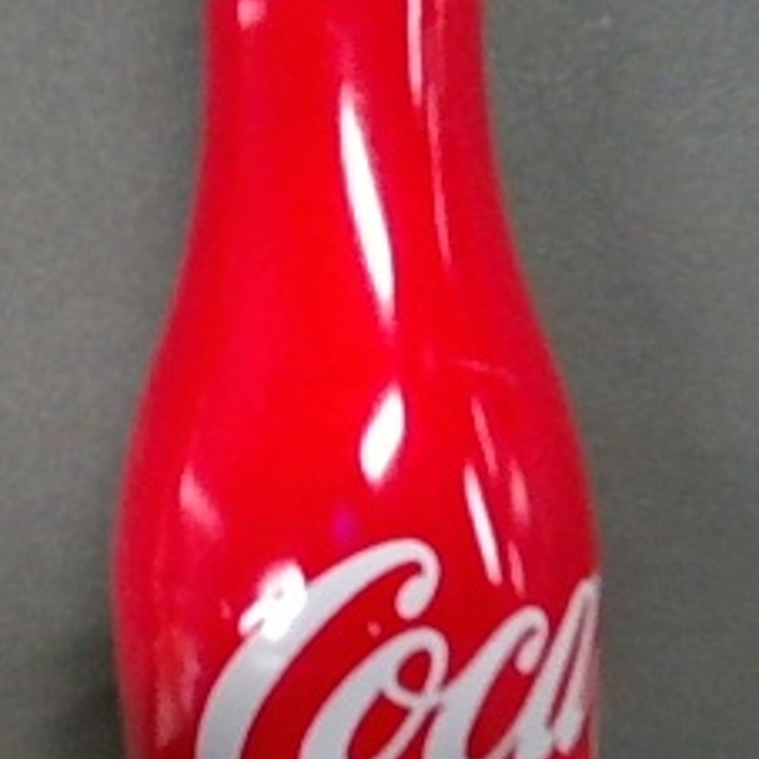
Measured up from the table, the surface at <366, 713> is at 5 centimeters.
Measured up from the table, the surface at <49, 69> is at 0 centimeters.
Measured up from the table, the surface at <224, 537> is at 5 centimeters.
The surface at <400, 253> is 4 centimeters above the table.
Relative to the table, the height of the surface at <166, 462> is 4 centimeters.
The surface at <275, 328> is 4 centimeters above the table.
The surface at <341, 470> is 5 centimeters above the table.
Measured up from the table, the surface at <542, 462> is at 4 centimeters.
